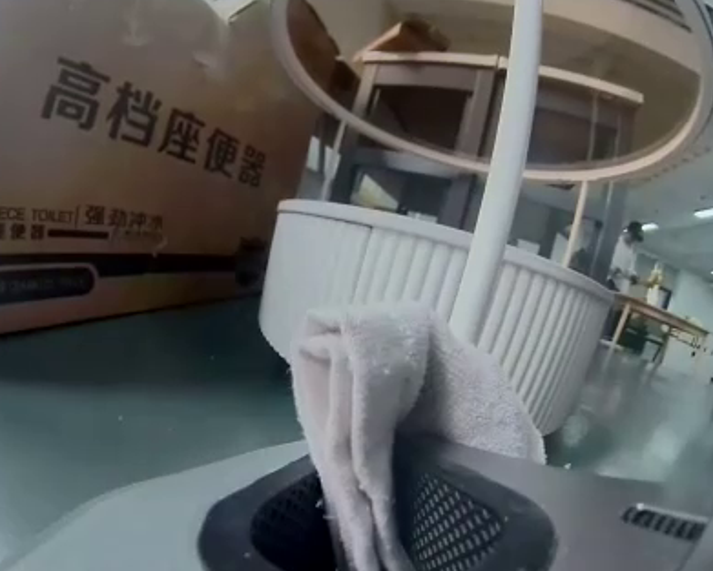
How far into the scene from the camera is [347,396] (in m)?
0.076

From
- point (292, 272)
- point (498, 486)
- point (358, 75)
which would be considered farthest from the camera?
point (358, 75)

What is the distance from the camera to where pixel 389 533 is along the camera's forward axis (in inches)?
2.96

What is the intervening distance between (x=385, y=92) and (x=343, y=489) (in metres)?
0.962

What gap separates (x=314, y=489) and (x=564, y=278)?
0.202 m

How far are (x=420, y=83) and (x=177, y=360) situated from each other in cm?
88.1

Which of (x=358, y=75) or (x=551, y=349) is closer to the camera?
(x=551, y=349)

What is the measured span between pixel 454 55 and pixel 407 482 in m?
0.945

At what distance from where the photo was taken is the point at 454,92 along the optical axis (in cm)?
66.5

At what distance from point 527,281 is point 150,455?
12.02 inches

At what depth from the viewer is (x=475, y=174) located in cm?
65.6

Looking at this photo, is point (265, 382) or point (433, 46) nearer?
point (265, 382)

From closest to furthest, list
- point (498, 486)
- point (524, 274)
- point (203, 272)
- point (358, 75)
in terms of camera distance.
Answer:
point (498, 486) → point (524, 274) → point (203, 272) → point (358, 75)

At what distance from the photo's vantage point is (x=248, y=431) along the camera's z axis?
0.727 feet

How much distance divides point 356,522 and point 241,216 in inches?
21.53

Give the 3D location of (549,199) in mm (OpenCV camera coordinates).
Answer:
(484, -220, 598)

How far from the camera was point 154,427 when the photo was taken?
18.5cm

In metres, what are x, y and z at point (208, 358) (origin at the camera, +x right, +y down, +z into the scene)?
(-0.186, 0.091, 0.317)

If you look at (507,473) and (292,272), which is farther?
(292,272)

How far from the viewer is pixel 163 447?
6.70 inches

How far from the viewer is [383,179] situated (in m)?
0.824

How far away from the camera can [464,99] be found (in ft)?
2.205

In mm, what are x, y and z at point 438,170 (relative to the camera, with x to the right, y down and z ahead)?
(218, -309, 695)
